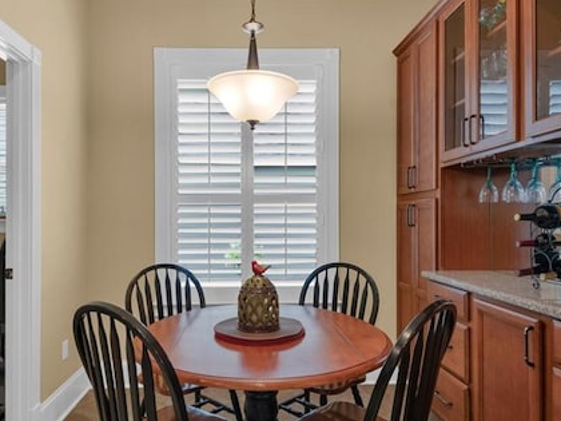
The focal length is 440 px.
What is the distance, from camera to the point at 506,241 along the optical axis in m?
2.67

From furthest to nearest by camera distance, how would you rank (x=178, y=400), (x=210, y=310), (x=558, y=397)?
1. (x=210, y=310)
2. (x=558, y=397)
3. (x=178, y=400)

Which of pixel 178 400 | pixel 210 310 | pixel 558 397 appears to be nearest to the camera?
pixel 178 400

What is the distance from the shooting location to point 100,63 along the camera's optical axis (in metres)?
3.19

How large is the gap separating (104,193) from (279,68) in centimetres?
160

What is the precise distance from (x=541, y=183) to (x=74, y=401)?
3082mm

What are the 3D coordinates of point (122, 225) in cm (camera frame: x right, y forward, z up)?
(-118, 320, -11)

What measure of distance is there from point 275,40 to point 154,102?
1.02m

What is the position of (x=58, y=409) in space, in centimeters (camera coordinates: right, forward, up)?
(-135, 257, -121)

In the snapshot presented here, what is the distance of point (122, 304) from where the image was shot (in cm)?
319

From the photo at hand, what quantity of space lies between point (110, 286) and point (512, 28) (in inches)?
115

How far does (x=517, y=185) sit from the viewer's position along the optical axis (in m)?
2.41

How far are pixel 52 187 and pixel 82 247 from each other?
2.08 ft

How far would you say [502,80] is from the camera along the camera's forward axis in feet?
7.18

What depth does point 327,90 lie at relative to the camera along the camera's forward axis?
10.8 feet

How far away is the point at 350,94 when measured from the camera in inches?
131

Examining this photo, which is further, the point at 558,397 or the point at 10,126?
the point at 10,126

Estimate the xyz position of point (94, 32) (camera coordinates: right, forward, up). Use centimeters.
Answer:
(-139, 318, 132)

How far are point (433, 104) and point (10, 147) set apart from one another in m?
2.47

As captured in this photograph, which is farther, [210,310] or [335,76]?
[335,76]

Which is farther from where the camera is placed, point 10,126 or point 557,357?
point 10,126

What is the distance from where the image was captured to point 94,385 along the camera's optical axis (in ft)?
4.38

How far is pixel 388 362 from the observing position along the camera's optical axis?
1.27m
